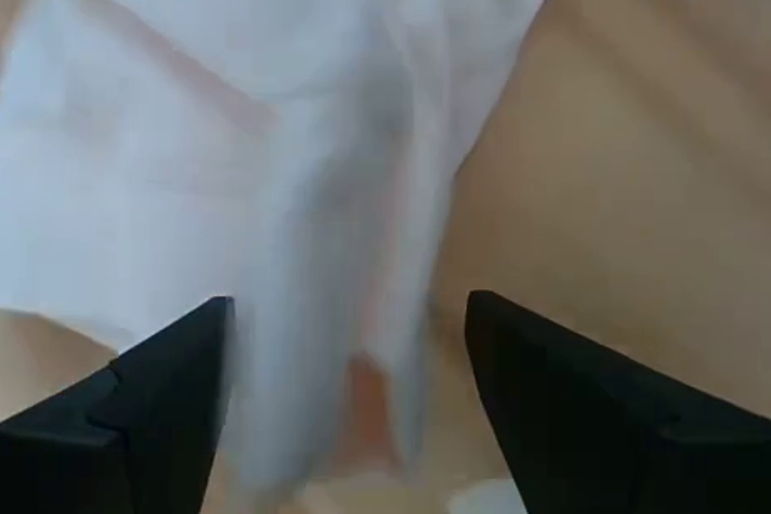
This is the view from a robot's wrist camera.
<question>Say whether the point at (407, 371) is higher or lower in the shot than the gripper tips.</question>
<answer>The point at (407, 371) is lower in the shot.</answer>
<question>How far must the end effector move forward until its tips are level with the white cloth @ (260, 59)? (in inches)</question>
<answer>1.9 inches along the approach axis.</answer>
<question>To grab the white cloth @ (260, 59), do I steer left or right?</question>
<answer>Should be left.</answer>
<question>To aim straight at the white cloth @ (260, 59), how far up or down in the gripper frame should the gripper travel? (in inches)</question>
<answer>Shift 1.9 inches up to line up.</answer>
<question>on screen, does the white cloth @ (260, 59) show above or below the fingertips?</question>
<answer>In the camera image, the white cloth @ (260, 59) is above the fingertips.</answer>
